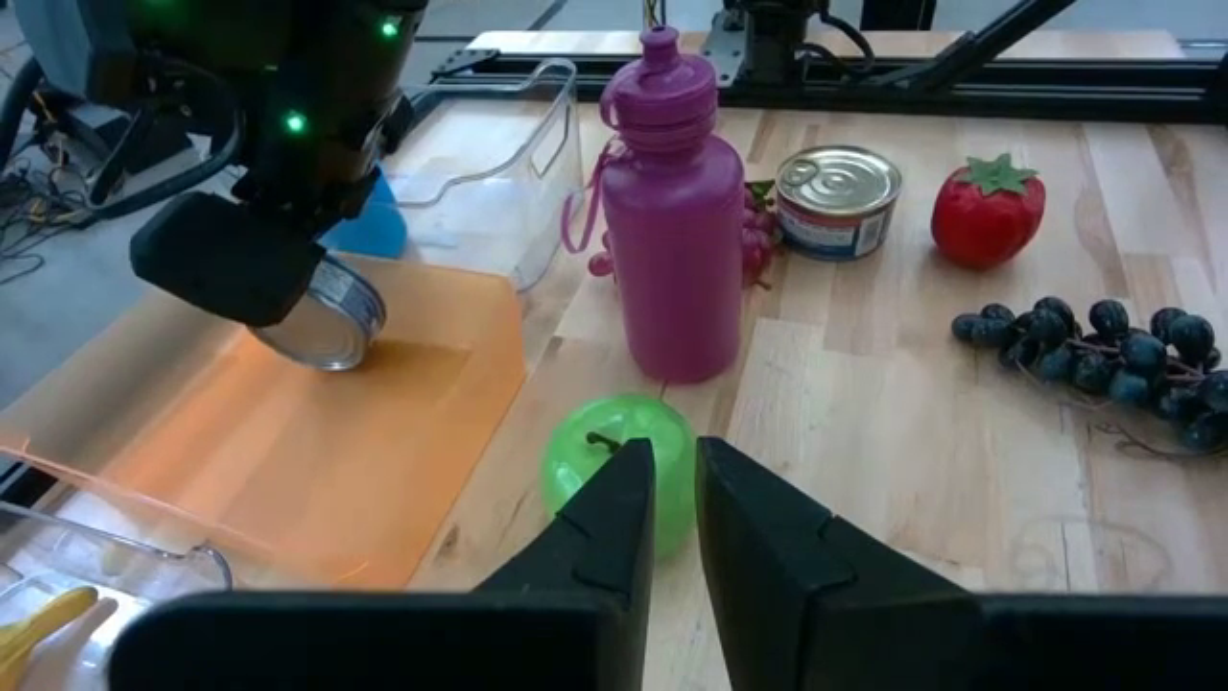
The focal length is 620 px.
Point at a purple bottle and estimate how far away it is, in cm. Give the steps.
Position in the image: (666, 183)
Endpoints: (594, 202), (741, 206)
Size in pixels = sqrt((741 - 594)^2 + (206 - 202)^2) = 147 px
Actual size ≈ 7.4 cm
Distance = focal length * actual size / size in pixels = 620 * 7.4 / 147 = 31.2 cm
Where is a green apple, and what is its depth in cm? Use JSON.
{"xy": [620, 419], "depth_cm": 29.0}
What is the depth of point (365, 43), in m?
0.248
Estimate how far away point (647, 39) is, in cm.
26.1
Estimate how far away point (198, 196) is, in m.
0.270
